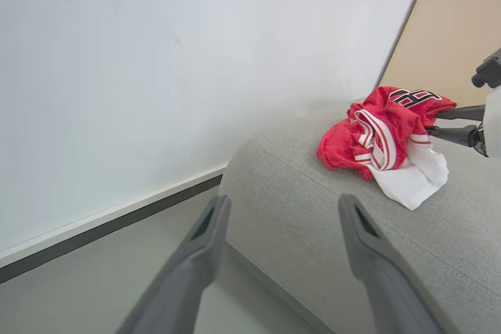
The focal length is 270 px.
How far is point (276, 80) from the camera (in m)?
0.84
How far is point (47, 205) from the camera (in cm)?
48.1
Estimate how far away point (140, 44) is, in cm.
46.7
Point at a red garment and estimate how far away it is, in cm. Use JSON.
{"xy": [366, 139], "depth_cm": 41.8}
